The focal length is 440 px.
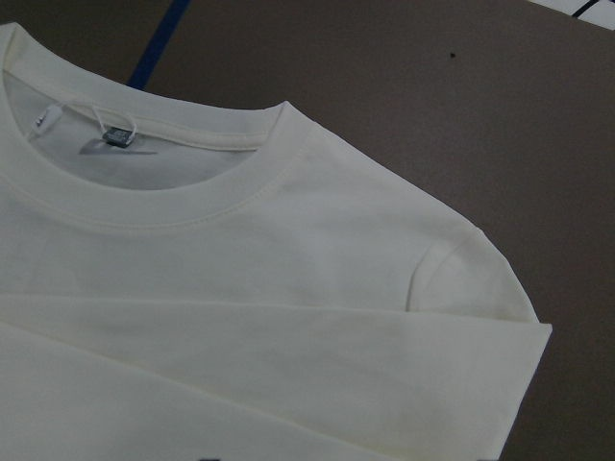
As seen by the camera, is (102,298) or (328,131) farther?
(328,131)

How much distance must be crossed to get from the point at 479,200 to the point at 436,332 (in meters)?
0.089

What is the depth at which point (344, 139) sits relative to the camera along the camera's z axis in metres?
0.276

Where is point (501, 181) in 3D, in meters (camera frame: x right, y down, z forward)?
(0.122, -0.030, 0.282)

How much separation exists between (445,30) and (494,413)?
0.842ft

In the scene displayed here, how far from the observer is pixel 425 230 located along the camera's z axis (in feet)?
0.857

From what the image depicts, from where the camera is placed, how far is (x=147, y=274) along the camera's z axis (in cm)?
22.8

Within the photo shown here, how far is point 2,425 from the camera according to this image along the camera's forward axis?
0.193 metres

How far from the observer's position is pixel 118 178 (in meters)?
0.245

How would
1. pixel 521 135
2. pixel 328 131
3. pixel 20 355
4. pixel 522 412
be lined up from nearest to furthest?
pixel 20 355
pixel 522 412
pixel 328 131
pixel 521 135

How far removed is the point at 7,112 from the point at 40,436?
173 millimetres

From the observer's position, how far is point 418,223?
26.2 centimetres

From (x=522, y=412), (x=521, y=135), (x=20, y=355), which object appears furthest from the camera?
(x=521, y=135)

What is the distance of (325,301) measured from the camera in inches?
9.33

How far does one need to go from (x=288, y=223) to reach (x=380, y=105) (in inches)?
4.10

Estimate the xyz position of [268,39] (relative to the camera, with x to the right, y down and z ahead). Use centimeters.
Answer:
(-2.7, -12.5, 29.4)

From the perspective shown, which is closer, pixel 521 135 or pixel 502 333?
pixel 502 333

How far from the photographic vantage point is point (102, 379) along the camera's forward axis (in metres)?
0.206

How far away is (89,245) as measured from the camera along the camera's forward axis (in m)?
0.229

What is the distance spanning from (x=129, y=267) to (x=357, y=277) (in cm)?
12.1

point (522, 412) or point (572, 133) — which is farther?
point (572, 133)

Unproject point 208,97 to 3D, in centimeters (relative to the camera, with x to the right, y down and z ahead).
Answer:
(-6.2, -8.1, 27.2)

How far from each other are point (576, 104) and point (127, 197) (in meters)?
0.306
